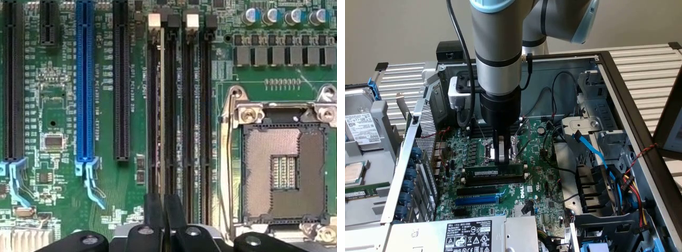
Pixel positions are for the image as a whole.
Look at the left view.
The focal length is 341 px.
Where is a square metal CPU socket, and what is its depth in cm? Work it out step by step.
Pixel: (283, 165)
Opposite edges: (284, 101), (284, 231)
Size in the image = 231 - 101 = 130 px
True size ≈ 7.7 cm
Depth = focal length × true size / size in the image = 341 × 7.7 / 130 = 20.2 cm
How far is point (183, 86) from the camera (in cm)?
19.8
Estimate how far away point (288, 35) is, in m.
0.201
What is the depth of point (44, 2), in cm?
19.1
